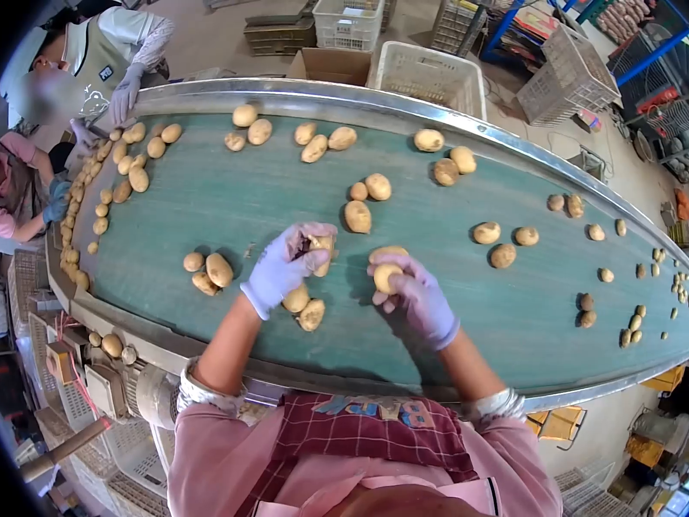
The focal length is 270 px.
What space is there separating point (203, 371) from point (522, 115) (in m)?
2.434

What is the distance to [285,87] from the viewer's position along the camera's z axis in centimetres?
43.2

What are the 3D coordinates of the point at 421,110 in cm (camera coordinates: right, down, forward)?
(14.4, -28.7, 44.1)

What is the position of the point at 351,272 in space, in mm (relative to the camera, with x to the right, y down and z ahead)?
(11, 23, 463)

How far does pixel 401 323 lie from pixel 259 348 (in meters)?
0.258

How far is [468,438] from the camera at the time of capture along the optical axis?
0.227 meters

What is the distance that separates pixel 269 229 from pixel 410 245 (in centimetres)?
25.5

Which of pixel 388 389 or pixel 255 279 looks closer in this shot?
pixel 255 279

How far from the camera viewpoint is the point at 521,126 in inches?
62.26

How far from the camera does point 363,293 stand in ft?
1.507

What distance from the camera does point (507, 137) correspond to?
1.439ft

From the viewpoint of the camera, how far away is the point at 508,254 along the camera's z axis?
441 millimetres

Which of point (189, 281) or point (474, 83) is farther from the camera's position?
point (474, 83)

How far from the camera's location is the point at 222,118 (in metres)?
0.475

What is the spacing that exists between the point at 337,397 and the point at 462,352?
18.8cm

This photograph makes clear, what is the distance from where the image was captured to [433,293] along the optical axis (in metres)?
0.360

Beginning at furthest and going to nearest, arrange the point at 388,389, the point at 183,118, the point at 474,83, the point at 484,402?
the point at 474,83 > the point at 183,118 > the point at 388,389 > the point at 484,402

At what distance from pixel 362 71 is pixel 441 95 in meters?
0.372

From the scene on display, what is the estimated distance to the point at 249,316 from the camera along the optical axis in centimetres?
31.9

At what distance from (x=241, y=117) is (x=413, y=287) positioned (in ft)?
1.444

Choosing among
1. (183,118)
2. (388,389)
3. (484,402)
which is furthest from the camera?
(183,118)

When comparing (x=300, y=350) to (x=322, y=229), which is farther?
(x=300, y=350)

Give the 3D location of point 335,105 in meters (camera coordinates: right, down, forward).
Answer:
(-0.024, -0.294, 0.452)
